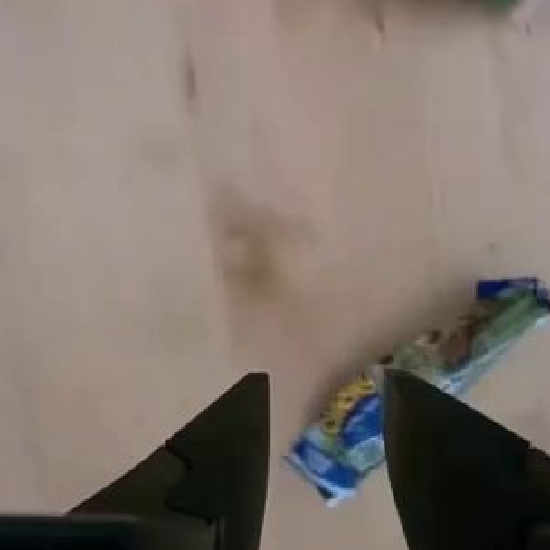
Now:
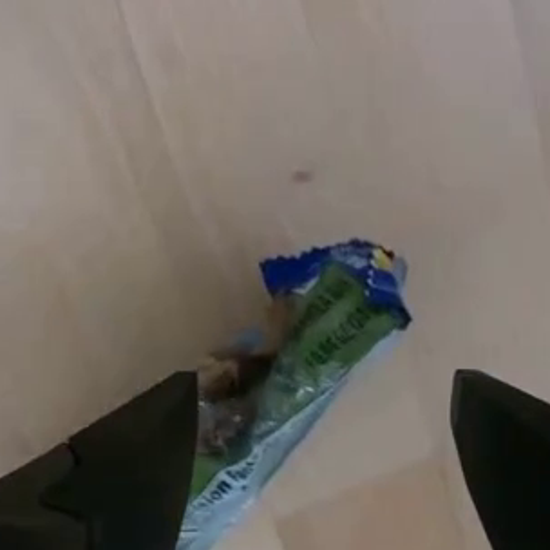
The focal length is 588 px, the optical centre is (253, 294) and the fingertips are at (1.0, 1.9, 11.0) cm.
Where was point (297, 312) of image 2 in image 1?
[492, 308]
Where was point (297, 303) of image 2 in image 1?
[493, 304]
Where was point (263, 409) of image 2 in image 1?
[467, 354]
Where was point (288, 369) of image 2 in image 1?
[483, 337]
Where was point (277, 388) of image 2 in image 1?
[479, 345]
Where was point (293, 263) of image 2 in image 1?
[494, 283]
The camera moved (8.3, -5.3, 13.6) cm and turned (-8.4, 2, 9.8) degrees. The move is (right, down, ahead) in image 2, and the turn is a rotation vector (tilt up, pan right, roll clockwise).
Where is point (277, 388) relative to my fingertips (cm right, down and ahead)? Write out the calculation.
In image 1: (479, 345)
Lens distortion: small
Without the rotation = (479, 345) rotated by (8.4, -2, -9.8) degrees = (454, 222)
Parallax in x = 454 - 277 = 177 px
Pixels from centre = 454 - 253 = 201 px
Depth = (focal length * move right - pixels from centre * move ahead) / parallax = (588 * 8.3 - 201 * 13.6) / 177 = (4880.4 - 2733.6) / 177 = 2146.8 / 177 = 12.1 cm
Right of the camera = (x - centre x) * depth / focal length = (277 - 253) * 12.1 / 588 = 0.5 cm
Down from the camera = (y - centre y) * depth / focal length = (388 - 294) * 12.1 / 588 = 1.9 cm
Offset = (right, down, depth) - fingertips = (0.5, 1.9, 12.1) - (1.0, 1.9, 11.0) = (-0.5, 0.0, 1.1) cm
If I closed now, would that point be between the fingertips? maybe
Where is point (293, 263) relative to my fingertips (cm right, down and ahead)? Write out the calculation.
In image 1: (494, 283)
Lens distortion: small
Without the rotation = (494, 283) rotated by (8.4, -2, -9.8) degrees = (462, 157)
Parallax in x = 462 - 293 = 169 px
Pixels from centre = 462 - 253 = 209 px
Depth = (focal length * move right - pixels from centre * move ahead) / parallax = (588 * 8.3 - 209 * 13.6) / 169 = (4880.4 - 2842.4) / 169 = 2038 / 169 = 12.1 cm
Right of the camera = (x - centre x) * depth / focal length = (293 - 253) * 12.1 / 588 = 0.8 cm
Down from the camera = (y - centre y) * depth / focal length = (263 - 294) * 12.1 / 588 = -0.6 cm
Offset = (right, down, depth) - fingertips = (0.8, -0.6, 12.1) - (1.0, 1.9, 11.0) = (-0.2, -2.5, 1.1) cm
If I closed now, would that point be between the fingertips? no
